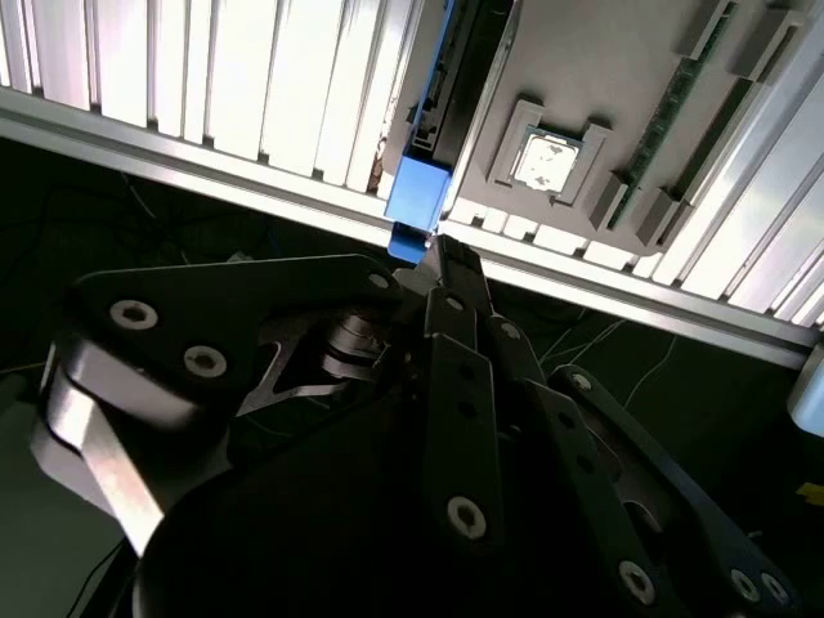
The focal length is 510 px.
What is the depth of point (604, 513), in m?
0.077
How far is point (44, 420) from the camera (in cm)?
8.1
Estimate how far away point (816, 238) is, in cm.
35.7
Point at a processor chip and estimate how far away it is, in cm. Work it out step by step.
Location: (545, 161)
Opposite edges: (534, 188), (555, 135)
Size in the image = √((555 − 534)² + (188 − 135)²) = 57 px
True size ≈ 3.5 cm
Depth = focal length × true size / size in the image = 510 × 3.5 / 57 = 31.3 cm
